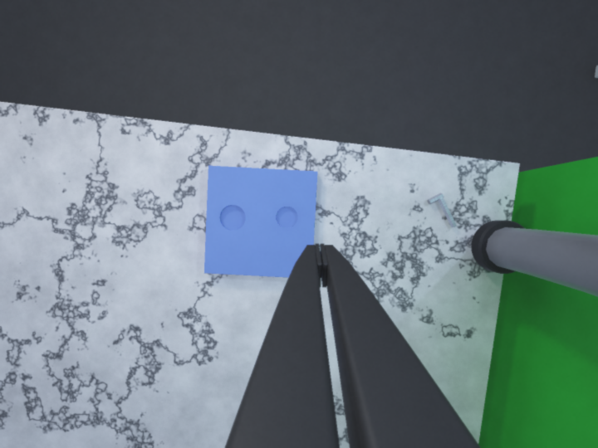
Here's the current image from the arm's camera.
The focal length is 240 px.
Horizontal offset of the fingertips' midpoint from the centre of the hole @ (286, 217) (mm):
35 millimetres
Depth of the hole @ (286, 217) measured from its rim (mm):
5 millimetres
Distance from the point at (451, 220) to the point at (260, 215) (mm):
323 millimetres
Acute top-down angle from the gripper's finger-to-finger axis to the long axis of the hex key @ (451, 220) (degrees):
63 deg
